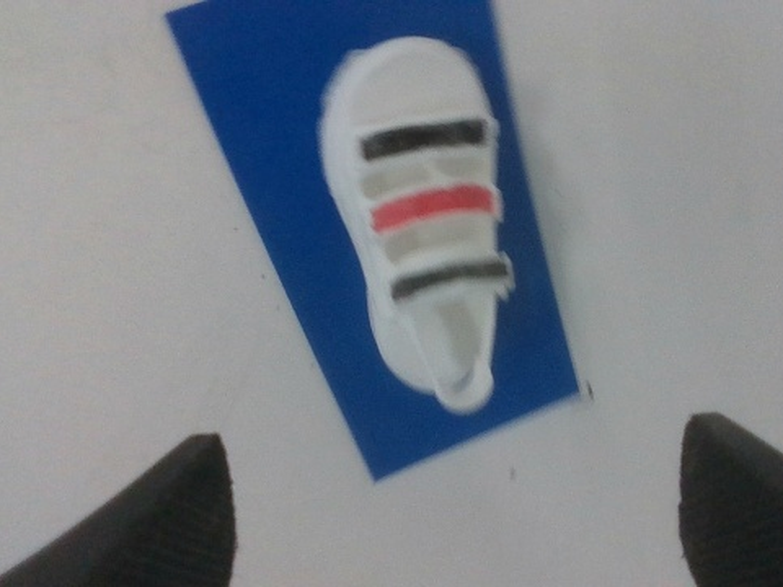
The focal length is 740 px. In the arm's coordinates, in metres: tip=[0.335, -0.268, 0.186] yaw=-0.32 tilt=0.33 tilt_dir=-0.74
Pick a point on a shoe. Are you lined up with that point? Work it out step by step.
Shoe: at (421, 229)
Spot straight below the gripper: (311, 175)
Gap right in the image ≈ 0.025 m
Gap up in the image ≈ -0.004 m
Image right, in the arm's axes = (cos(yaw), sin(yaw)) = (cos(-0.32), sin(-0.32)) = (0.949, -0.315)
Image up, in the arm's axes = (-sin(yaw), cos(yaw)) = (0.315, 0.949)
Move = gap right · image right + gap up · image up = 0.025 · (0.949, -0.315) + (-0.004) · (0.315, 0.949) = (0.022, -0.012) m
Goal = tip + move = (0.335, -0.268) + (0.022, -0.012) = (0.357, -0.280) m
Distance to move = √(0.022² + (-0.012)²) = 0.025 m
Lined up (within 0.02 m)? 0.025 ≥ 0.02, so no
